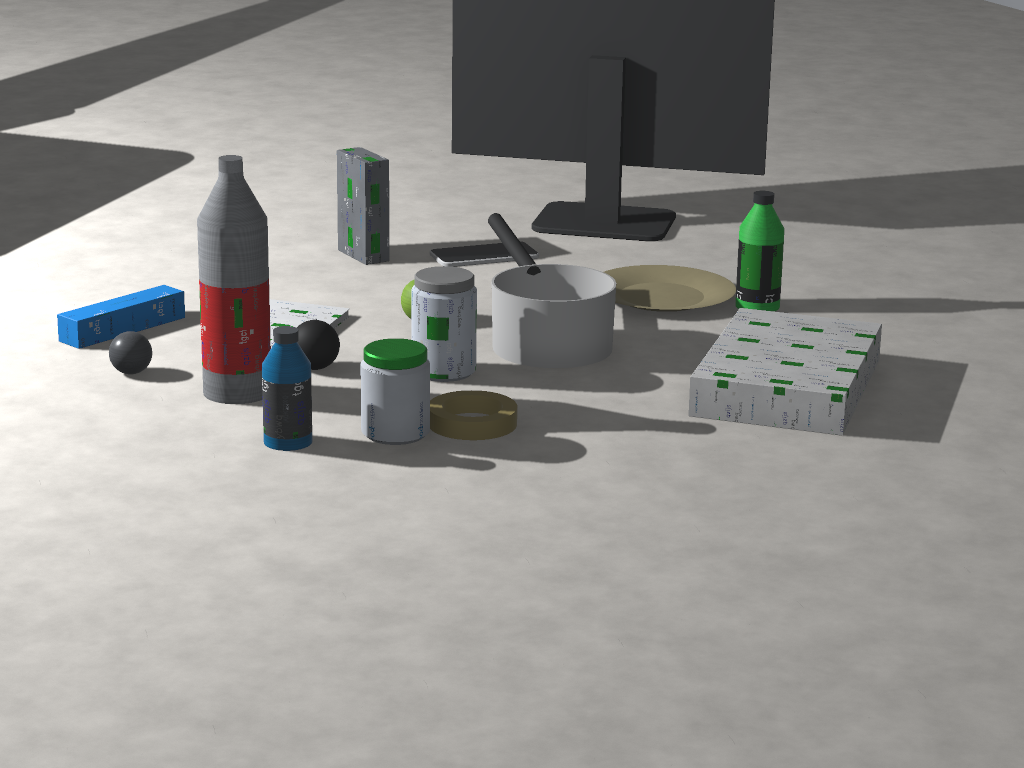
How far into the scene is point (792,27), counting from the camera? Say it as you would aloud. seventeen feet
How far into the scene is the monitor @ (613,95), counting from the camera? Say it as you would aloud. eleven feet
How far into the scene is point (465,278), counting from the camera? Say it as you would aloud. nine feet
How far into the scene is point (146,364), counting from the camera? Say it as you would aloud. nine feet
How far into the scene is the box @ (363,205), counting from the camera? Say it as you would aloud. eleven feet
How far into the scene is the plate @ (669,287), counting from the camera? Say it as you would aloud. eleven feet
